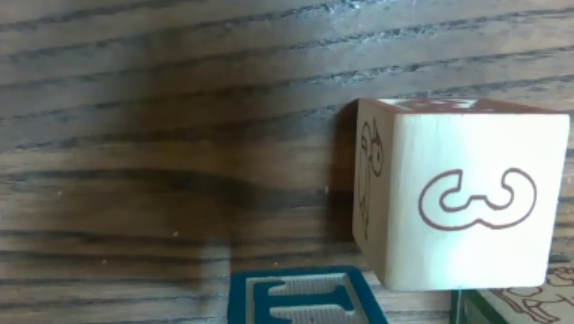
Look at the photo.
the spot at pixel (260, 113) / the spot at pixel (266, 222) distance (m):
0.024
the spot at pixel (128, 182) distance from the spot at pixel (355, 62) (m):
0.054
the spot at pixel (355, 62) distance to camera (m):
0.103
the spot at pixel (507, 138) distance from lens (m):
0.077
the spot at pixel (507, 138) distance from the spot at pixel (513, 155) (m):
0.003
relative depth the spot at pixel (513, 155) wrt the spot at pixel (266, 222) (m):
-0.030
